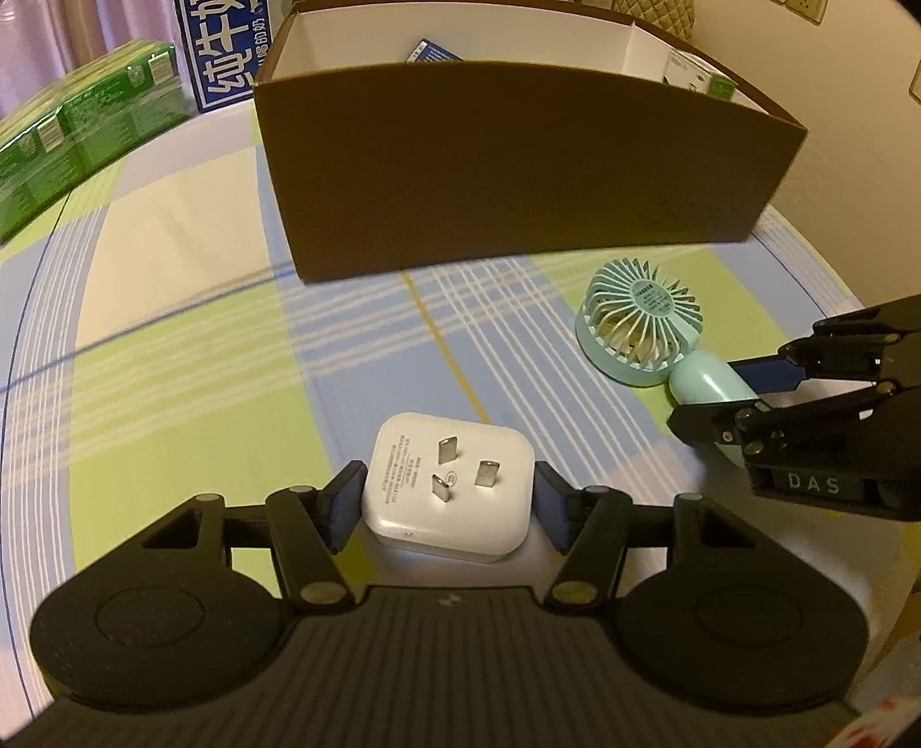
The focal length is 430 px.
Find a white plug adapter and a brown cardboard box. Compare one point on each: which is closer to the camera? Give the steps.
White plug adapter: at (449, 487), depth ≈ 13.3 cm
Brown cardboard box: at (398, 164), depth ≈ 17.8 cm
Compare the depths: 13.3 < 17.8
Closer to the camera: white plug adapter
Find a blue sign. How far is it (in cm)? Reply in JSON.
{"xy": [225, 34], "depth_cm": 29.1}
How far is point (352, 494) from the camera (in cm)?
12.6
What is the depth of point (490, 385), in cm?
20.1
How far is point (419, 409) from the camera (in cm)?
19.2
